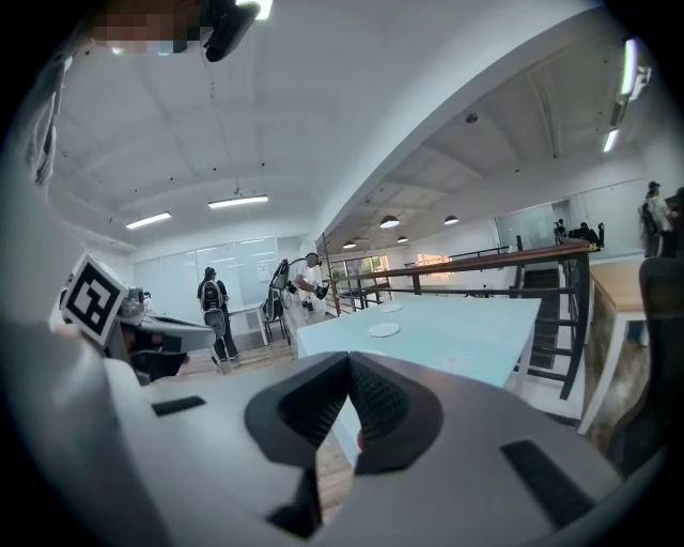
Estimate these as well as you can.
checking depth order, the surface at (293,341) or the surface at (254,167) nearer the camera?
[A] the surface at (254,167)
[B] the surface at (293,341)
B
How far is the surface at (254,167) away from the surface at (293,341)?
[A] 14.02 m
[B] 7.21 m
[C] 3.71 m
C
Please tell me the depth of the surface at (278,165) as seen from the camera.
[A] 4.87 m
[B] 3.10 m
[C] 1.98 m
B
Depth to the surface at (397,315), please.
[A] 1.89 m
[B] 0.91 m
B
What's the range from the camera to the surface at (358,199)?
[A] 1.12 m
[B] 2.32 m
B
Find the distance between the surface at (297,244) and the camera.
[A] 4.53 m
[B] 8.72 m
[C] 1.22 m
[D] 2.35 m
A
